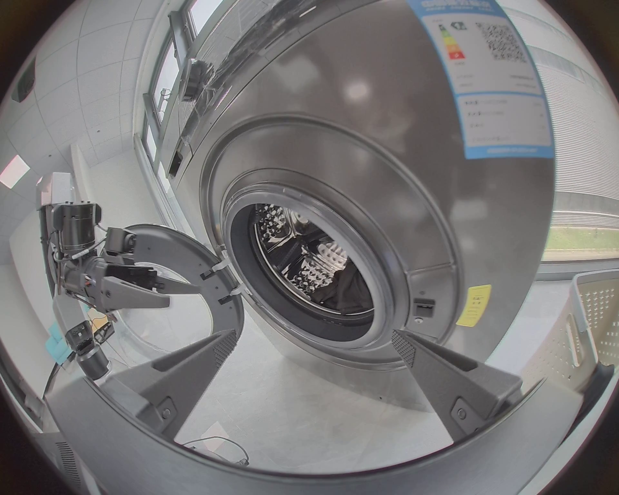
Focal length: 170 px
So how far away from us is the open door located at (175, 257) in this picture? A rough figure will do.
308 mm

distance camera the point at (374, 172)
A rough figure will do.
108 mm

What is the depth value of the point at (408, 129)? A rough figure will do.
78 mm

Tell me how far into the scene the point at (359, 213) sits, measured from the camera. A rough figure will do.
138 mm

